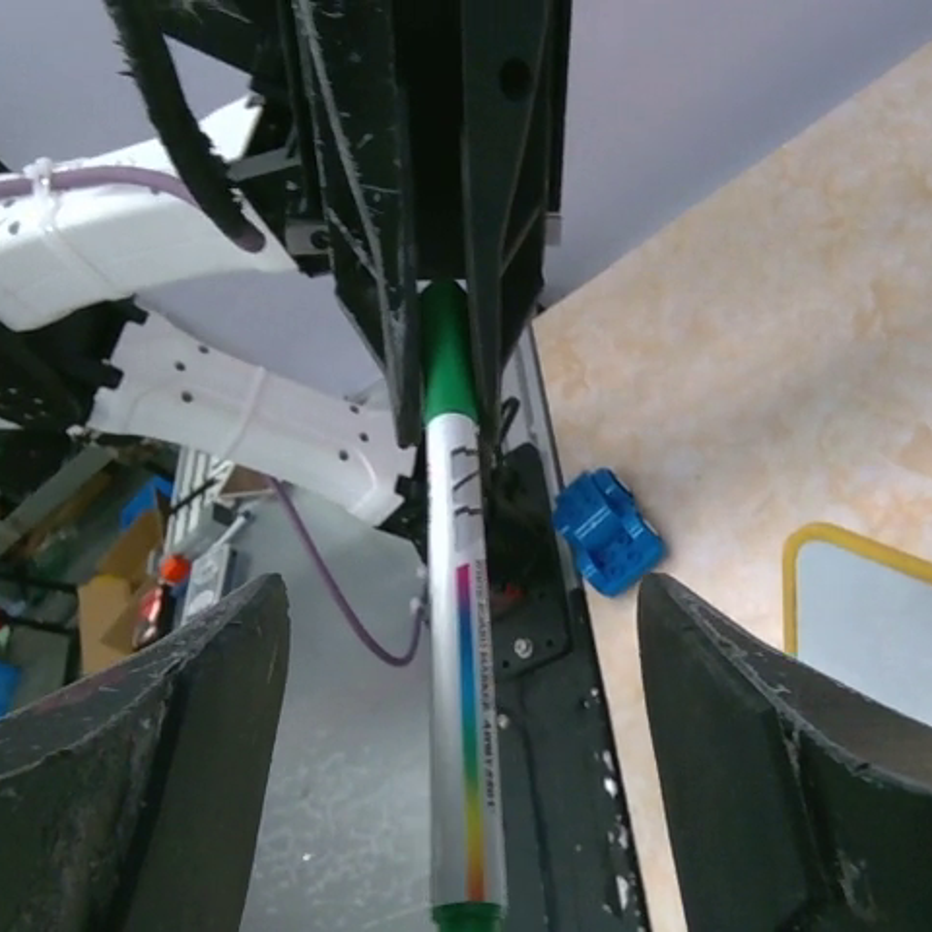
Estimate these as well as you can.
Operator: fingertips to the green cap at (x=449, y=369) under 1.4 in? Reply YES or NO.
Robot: NO
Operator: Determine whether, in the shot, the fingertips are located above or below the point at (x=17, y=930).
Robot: above
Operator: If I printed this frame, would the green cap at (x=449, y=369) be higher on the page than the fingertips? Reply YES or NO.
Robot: YES
